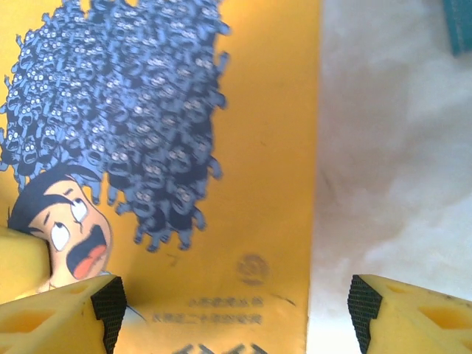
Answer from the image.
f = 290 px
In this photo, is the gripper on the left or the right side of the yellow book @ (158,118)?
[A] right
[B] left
[A] right
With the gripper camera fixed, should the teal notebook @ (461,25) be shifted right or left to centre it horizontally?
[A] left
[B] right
[A] left
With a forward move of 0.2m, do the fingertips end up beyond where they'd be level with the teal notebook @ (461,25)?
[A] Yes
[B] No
[A] Yes
